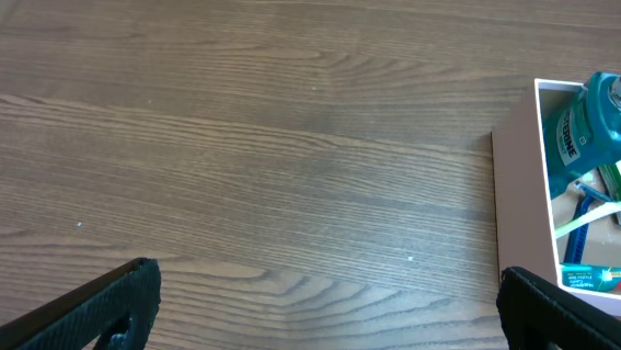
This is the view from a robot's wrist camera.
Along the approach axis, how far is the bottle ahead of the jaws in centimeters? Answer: roughly 18.9 centimeters
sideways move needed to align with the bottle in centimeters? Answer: right: 21.1 centimeters
